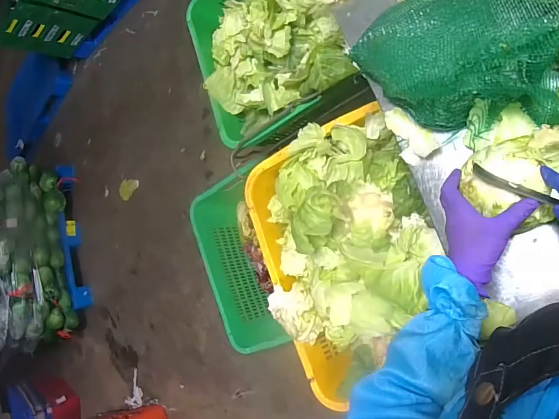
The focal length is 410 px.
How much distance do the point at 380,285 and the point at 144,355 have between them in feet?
5.512

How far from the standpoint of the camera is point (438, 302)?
0.366 m

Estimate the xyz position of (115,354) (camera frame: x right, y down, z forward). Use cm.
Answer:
(-93.9, 73.5, 203.4)

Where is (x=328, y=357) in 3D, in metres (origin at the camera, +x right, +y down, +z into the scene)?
(0.105, 0.328, 0.859)

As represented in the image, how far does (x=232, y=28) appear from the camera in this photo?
95.5 cm

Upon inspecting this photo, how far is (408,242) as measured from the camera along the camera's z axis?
0.631 meters

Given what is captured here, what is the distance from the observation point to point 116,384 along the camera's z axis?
2067 millimetres

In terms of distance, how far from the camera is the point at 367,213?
66.0 centimetres

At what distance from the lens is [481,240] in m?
0.383

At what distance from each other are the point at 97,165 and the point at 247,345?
1.402 metres

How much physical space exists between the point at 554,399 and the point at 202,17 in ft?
3.892

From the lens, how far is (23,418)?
2147 millimetres

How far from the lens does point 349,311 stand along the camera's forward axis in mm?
684

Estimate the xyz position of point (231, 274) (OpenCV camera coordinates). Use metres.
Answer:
(-0.161, 0.210, 1.348)

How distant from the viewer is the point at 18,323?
1781mm
